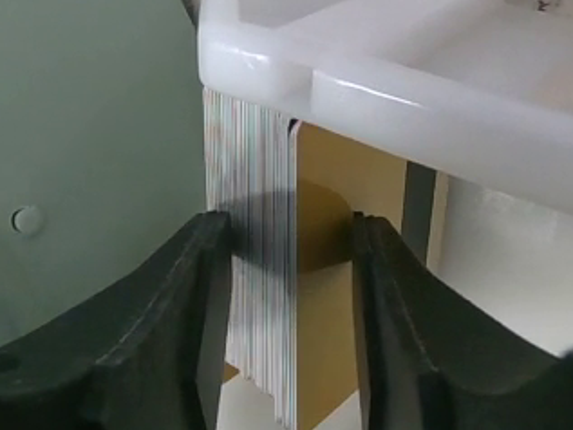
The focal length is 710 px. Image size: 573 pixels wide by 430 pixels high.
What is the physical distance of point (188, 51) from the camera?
19.5cm

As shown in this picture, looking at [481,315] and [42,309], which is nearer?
[481,315]

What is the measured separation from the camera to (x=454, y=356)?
0.078m

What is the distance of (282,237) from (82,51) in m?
0.067

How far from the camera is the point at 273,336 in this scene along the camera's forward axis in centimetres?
16.1

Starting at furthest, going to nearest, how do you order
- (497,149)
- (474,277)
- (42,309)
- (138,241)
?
(474,277), (138,241), (42,309), (497,149)

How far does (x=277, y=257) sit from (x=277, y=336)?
0.072ft

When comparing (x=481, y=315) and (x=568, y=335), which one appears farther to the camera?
(x=568, y=335)

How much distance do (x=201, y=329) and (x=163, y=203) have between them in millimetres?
62

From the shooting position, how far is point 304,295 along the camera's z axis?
0.151 m

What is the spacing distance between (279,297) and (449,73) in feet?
0.226

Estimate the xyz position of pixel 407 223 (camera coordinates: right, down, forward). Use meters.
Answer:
(0.029, 0.002, 0.168)

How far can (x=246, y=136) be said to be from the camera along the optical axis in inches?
5.42

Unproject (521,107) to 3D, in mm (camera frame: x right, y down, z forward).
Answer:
(28, -13, 82)

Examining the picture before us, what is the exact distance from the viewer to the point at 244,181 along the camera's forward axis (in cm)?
14.4

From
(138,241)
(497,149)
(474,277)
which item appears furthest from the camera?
(474,277)

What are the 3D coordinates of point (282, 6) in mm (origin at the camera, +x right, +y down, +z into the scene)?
(-1, -36, 119)

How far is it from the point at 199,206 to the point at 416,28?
0.314 ft

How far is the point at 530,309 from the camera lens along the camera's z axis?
7.31 inches

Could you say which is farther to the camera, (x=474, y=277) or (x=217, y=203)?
(x=474, y=277)

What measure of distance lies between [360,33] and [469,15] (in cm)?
3.5

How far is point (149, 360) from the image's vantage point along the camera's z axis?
0.088m

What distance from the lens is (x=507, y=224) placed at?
0.177m
